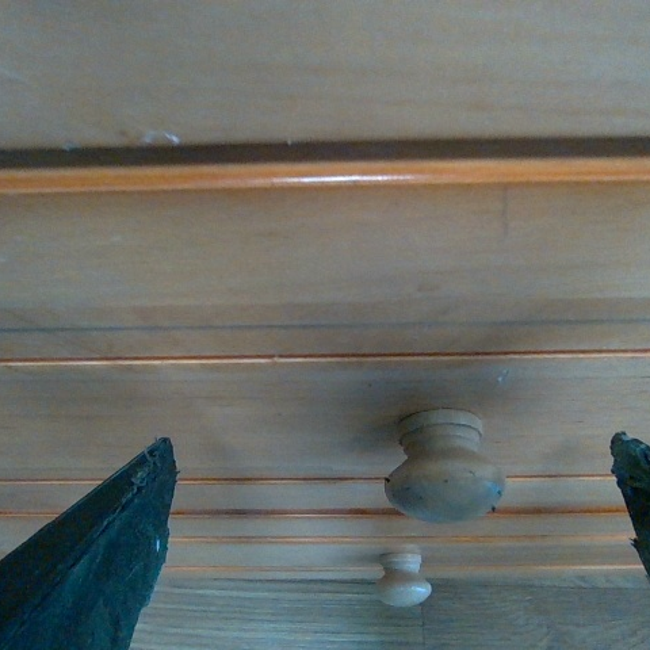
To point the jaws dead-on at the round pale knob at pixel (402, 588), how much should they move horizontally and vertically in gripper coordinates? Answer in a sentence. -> In gripper coordinates, pointing the fingers straight at the round pale knob at pixel (402, 588) calls for a shift of 0.018 meters right and 0.142 meters down.
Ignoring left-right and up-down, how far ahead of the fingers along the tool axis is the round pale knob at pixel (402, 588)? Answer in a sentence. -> Depth-wise, along the approach, the round pale knob at pixel (402, 588) lies in front of the fingers by 0.069 meters.
